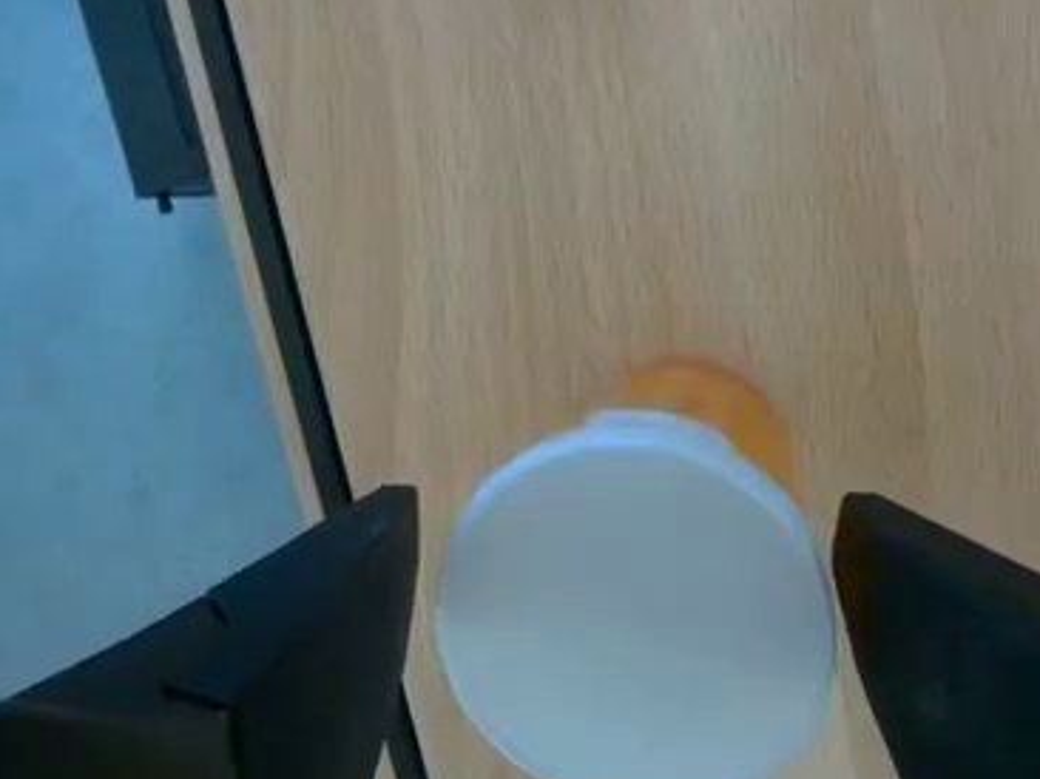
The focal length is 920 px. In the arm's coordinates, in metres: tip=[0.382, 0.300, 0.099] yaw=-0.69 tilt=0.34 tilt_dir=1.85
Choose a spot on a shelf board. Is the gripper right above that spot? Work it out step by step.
Shelf board: at (995, 194)
Going straight down, the gripper lands at: (633, 536)
Offset right in the image ≈ 0.046 m
Offset up in the image ≈ 0.042 m
Image right, in the arm's axes = (cos(yaw), sin(yaw)) = (cos(-0.69), sin(-0.69)) = (0.771, -0.637)
Image up, in the arm's axes = (-sin(yaw), cos(yaw)) = (0.637, 0.771)
Move = offset right × image right + offset up × image up = 0.046 × (0.771, -0.637) + 0.042 × (0.637, 0.771) = (0.062, 0.003) m
Target = tip + move = (0.382, 0.300) + (0.062, 0.003) = (0.444, 0.303) m
Distance to move = √(0.062² + 0.003²) = 0.062 m
Lined up (within 0.02 m)? 0.062 ≥ 0.02, so no
